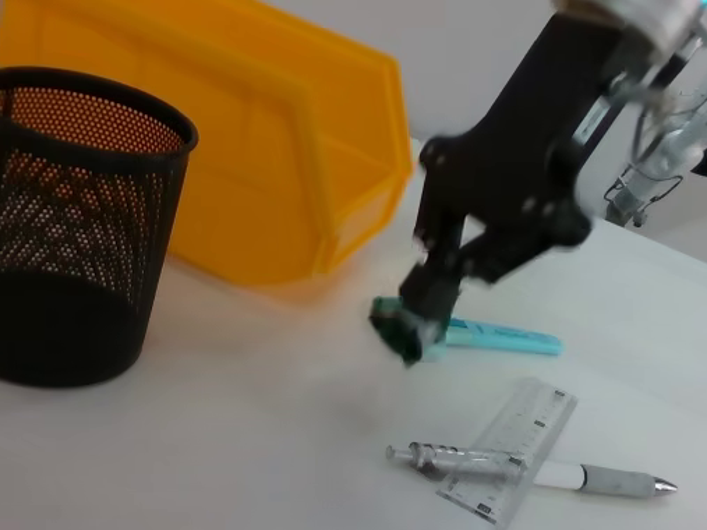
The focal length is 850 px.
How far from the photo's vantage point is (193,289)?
436 millimetres

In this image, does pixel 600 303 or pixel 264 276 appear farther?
pixel 600 303

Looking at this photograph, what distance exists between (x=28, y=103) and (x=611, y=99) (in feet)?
0.762

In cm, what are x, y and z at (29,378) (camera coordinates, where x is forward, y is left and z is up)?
(32.8, 12.4, -4.4)

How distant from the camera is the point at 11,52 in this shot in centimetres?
44.3

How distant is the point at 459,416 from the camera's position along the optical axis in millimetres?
411

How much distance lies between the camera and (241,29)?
1.712ft

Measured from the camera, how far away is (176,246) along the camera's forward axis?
45.5cm

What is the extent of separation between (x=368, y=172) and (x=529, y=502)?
22.9 cm

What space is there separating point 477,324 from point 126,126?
0.750ft

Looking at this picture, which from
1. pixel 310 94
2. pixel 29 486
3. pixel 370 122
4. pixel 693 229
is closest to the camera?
pixel 29 486

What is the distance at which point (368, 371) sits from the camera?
41.9 centimetres

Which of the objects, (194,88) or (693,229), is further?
(693,229)

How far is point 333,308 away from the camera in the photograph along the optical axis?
18.29 inches

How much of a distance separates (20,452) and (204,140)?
18.1 centimetres

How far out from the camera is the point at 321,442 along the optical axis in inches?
14.06

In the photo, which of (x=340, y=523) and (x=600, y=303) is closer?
(x=340, y=523)

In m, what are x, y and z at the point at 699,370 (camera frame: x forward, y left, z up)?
(0.552, -0.222, -0.068)

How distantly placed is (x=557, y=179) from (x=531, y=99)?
0.034 meters

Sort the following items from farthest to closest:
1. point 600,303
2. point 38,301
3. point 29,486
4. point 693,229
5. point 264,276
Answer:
point 693,229 > point 600,303 > point 264,276 > point 38,301 > point 29,486

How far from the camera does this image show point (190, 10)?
531 millimetres

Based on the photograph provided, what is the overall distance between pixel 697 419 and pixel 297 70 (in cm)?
31.1

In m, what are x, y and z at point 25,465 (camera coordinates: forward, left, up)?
(0.294, 0.113, -0.069)
